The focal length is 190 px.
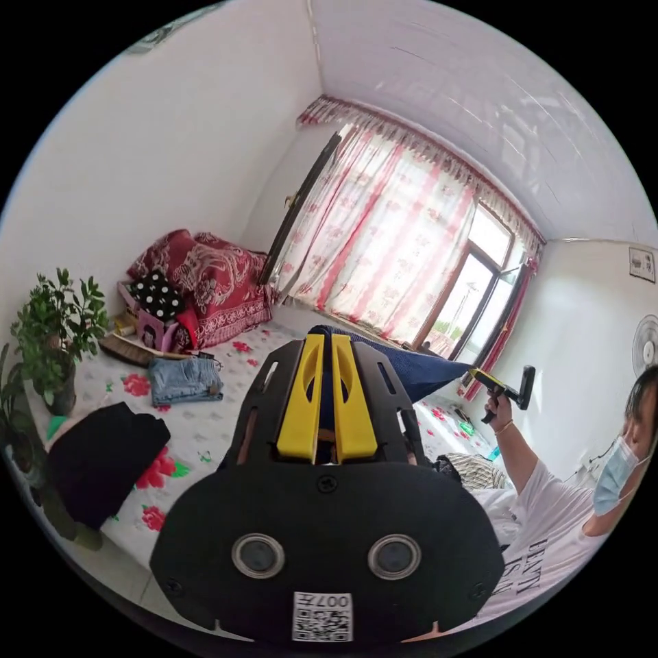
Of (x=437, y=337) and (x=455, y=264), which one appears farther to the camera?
(x=437, y=337)

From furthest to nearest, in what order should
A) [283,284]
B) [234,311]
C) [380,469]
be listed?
1. [283,284]
2. [234,311]
3. [380,469]

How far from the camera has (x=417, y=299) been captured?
204.0 cm

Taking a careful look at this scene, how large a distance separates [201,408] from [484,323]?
302.2 cm

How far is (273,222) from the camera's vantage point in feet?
5.68

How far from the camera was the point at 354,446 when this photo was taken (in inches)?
2.43

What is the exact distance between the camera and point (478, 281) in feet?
6.80

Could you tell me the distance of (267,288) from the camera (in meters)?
1.80

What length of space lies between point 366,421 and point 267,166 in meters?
2.30

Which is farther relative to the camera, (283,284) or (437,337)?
(437,337)

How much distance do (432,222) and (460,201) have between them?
51.0 centimetres

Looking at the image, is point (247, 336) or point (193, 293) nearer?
point (193, 293)

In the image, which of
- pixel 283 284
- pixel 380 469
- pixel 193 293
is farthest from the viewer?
pixel 283 284

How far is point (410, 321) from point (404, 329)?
116 mm

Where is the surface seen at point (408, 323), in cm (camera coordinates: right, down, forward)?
(89.4, -12.4, 213.9)

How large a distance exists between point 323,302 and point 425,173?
1895 mm

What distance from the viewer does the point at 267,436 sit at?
0.06 metres

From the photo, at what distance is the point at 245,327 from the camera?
1643 mm

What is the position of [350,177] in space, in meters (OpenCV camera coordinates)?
(0.196, -1.604, 1.587)

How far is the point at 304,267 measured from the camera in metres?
1.87

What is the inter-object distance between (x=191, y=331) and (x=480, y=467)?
1.82m

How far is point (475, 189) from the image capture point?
4.886 feet

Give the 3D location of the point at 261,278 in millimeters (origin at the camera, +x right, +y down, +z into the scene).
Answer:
(-599, -472, 1547)
